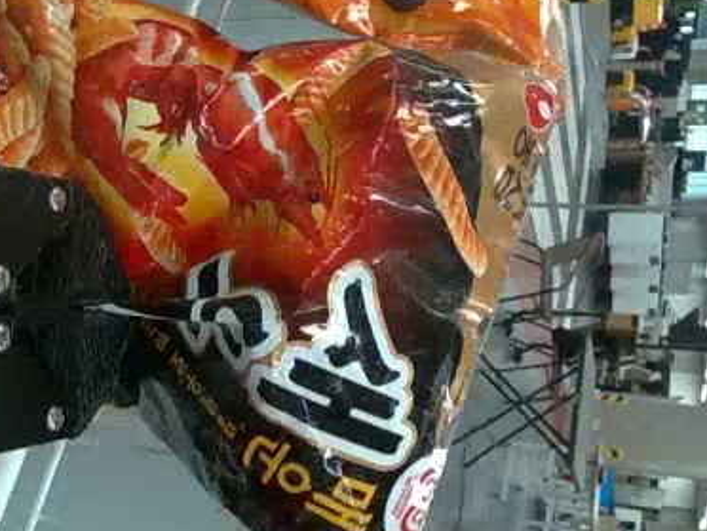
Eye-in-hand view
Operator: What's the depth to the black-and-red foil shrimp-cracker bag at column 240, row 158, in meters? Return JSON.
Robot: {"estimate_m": 0.170}
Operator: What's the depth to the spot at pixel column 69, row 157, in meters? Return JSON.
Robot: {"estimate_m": 0.178}
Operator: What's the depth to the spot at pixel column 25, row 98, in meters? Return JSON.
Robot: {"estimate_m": 0.184}
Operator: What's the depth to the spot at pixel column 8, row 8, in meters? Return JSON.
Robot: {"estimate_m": 0.190}
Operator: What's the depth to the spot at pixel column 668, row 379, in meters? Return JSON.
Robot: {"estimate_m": 5.950}
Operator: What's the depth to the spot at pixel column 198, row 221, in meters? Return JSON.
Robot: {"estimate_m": 0.169}
